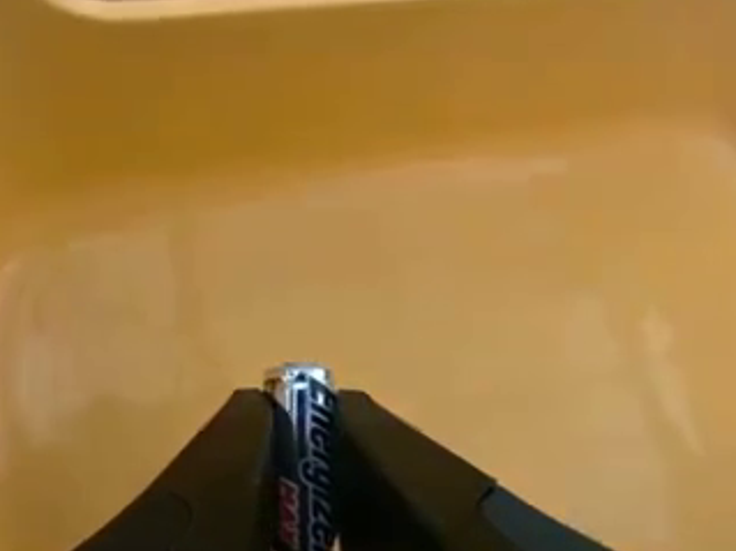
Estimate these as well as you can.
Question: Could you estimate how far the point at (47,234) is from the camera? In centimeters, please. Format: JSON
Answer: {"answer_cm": 12.9}

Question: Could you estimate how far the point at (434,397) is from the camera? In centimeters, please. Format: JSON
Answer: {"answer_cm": 15.2}

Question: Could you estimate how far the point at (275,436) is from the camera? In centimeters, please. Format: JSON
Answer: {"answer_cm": 9.3}

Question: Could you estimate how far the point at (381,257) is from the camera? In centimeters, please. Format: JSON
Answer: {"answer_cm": 15.2}

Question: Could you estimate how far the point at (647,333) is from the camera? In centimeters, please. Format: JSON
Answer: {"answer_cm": 16.8}

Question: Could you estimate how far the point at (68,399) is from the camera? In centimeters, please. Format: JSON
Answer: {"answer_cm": 12.6}

